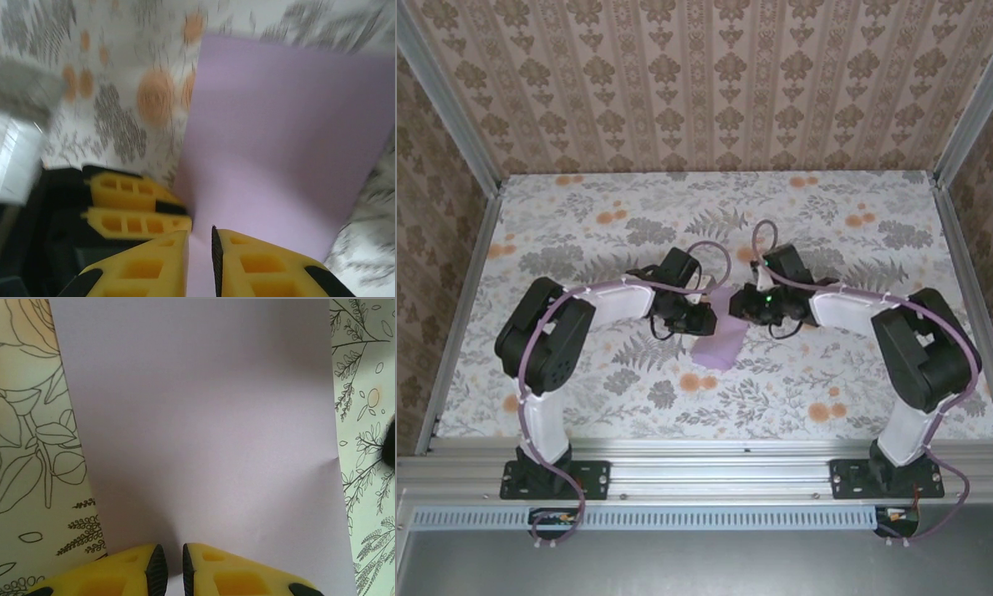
TCP lateral offset to the sheet at (x=206, y=422) (mm; use signs: + is left) ... -12
the sheet at (x=206, y=422) distance from lens (mm) ... 92
